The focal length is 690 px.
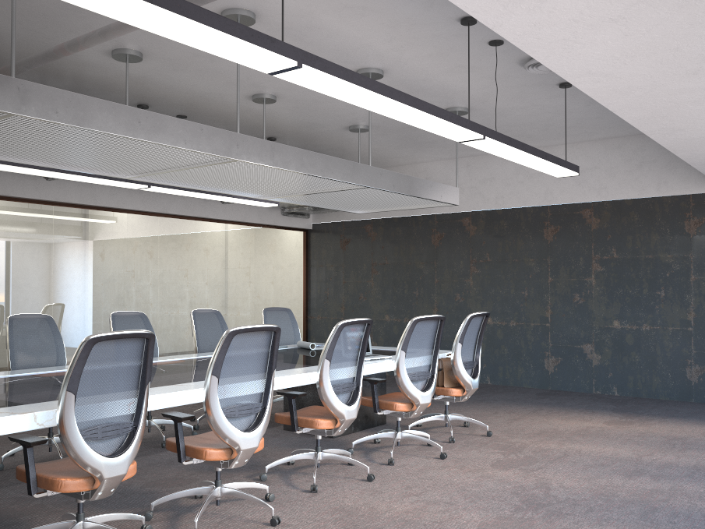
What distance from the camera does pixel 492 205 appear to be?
10071 millimetres

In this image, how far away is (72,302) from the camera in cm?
862

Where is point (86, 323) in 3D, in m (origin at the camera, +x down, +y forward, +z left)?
(0.75, 8.76, 3.38)

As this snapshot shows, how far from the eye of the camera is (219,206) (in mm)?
10437

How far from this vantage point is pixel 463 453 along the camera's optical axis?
5.74m

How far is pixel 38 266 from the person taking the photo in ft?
27.2

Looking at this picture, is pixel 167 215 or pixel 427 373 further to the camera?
pixel 167 215

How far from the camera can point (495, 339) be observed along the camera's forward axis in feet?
32.7

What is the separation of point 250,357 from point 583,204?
6.54 m

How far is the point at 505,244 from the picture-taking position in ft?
32.6

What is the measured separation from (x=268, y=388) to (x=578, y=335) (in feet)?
20.4

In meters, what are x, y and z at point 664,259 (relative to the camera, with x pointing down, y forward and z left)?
(-0.06, 8.63, -3.90)

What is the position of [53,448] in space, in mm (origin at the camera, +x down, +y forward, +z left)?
(1583, 5925, 2575)

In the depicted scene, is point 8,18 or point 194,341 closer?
point 8,18

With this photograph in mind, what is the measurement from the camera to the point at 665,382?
857 cm

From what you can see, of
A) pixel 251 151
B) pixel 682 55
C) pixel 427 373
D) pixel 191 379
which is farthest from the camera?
pixel 427 373

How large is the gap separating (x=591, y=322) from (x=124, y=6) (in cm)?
783

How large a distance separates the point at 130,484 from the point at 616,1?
13.8 ft

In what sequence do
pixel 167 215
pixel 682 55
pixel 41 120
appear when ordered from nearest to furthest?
1. pixel 682 55
2. pixel 41 120
3. pixel 167 215

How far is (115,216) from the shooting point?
9.15 meters

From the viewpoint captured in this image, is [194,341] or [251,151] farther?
[194,341]

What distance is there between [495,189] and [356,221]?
2549 millimetres

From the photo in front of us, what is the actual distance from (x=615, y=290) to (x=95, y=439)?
7344mm
